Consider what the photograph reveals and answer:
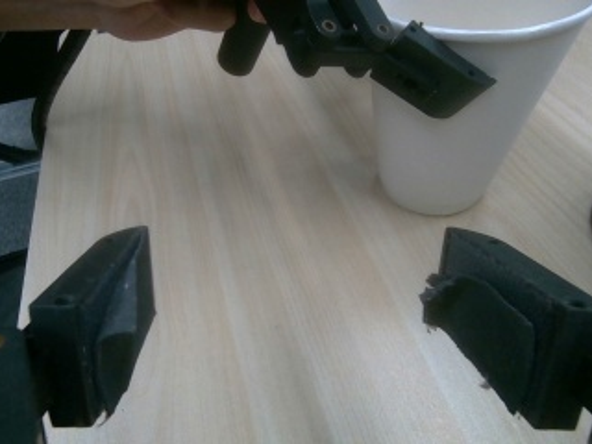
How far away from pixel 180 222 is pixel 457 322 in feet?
0.594

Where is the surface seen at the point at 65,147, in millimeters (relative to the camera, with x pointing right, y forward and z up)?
(-173, 285, 56)

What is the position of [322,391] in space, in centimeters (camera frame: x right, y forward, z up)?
(1.1, 17.8, -7.4)

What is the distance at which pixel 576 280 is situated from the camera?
0.209m

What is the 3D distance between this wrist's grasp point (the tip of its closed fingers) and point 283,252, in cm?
11.2

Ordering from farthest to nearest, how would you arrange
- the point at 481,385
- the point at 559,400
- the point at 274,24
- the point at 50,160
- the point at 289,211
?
the point at 50,160
the point at 289,211
the point at 481,385
the point at 274,24
the point at 559,400

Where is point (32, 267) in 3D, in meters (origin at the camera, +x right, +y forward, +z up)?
(-0.153, 0.219, -0.026)

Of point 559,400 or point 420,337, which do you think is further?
point 420,337

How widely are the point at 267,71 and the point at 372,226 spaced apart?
0.586 ft

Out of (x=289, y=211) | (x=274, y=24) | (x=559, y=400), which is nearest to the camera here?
(x=559, y=400)

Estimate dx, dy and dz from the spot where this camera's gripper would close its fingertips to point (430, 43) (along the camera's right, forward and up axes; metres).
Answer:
(0.051, 0.039, 0.072)

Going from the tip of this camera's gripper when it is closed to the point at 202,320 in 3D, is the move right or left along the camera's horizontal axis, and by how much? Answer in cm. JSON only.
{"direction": "left", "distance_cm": 4.5}

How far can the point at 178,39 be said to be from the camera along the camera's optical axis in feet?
1.236

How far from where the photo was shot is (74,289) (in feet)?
0.214

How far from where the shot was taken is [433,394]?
0.177m

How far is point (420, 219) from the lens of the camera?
235mm

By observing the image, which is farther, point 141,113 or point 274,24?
point 141,113

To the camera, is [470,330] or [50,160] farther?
[50,160]

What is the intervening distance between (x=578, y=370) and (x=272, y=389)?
0.131 m

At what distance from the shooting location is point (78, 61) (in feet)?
1.187

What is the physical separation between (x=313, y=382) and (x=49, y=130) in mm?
275

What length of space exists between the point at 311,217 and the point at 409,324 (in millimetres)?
80

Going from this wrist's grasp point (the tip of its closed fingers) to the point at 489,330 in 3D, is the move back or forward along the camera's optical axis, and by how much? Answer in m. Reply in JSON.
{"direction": "back", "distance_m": 0.029}

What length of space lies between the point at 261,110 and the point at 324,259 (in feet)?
0.463

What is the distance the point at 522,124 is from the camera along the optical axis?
198mm

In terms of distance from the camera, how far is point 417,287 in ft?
0.684

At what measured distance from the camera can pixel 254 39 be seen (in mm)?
213
